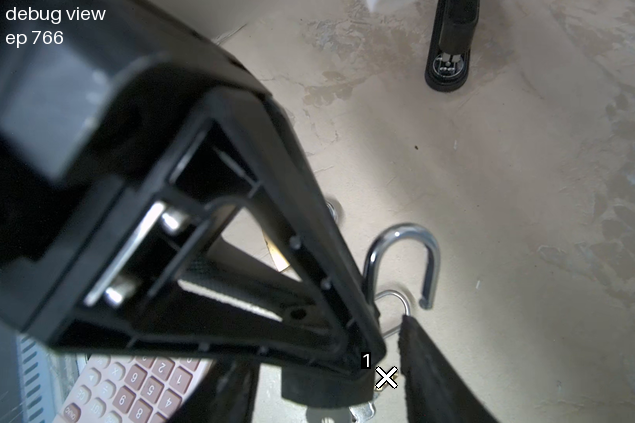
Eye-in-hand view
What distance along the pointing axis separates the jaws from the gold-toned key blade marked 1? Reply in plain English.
Roughly 0.063 m.
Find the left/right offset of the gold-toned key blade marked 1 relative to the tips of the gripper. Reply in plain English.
0.046 m to the right or so.
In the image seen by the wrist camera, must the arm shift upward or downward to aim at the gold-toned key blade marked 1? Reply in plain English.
Go down.
